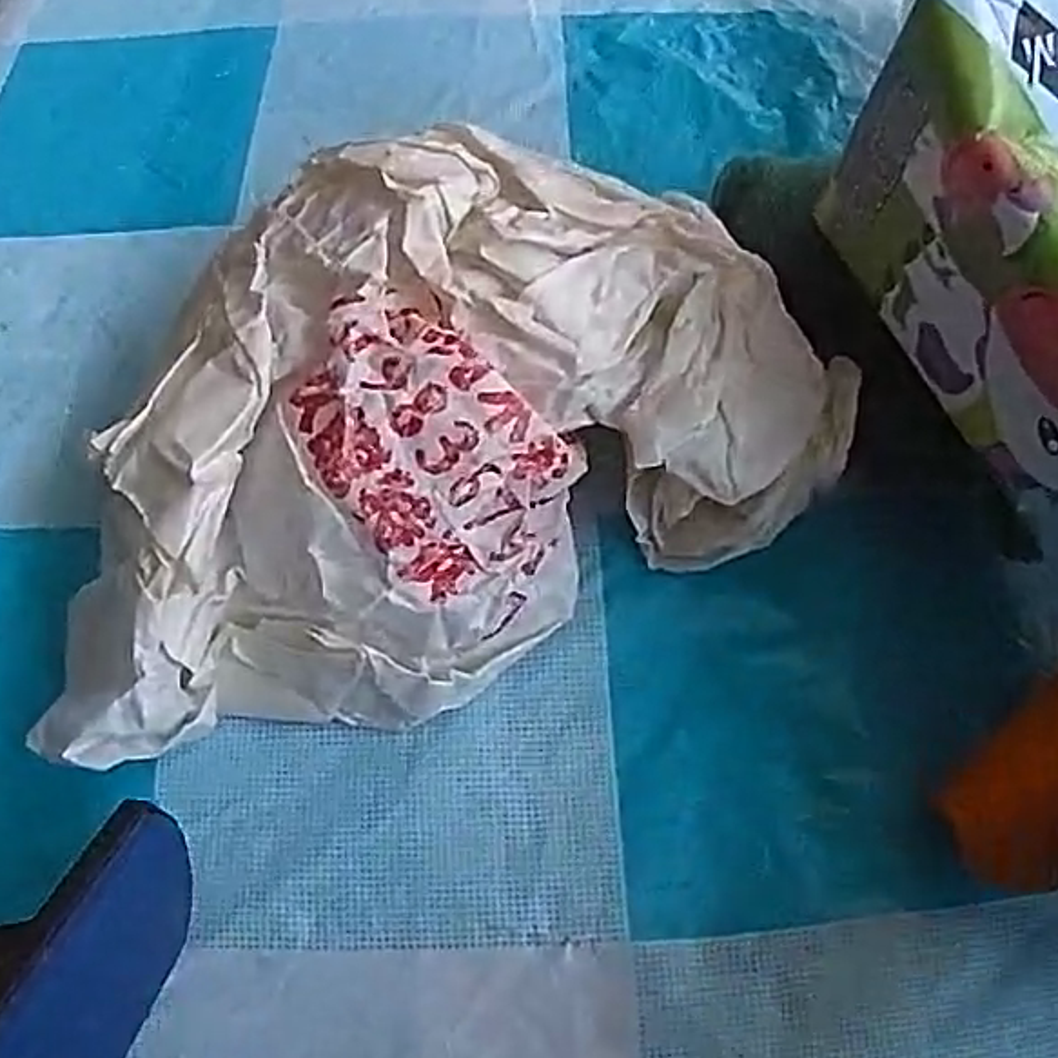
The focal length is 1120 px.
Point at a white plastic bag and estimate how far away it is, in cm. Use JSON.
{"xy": [340, 478], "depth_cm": 11.5}
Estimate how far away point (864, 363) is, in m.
0.14
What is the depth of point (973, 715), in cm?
13.4
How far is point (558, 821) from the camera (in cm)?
12.4
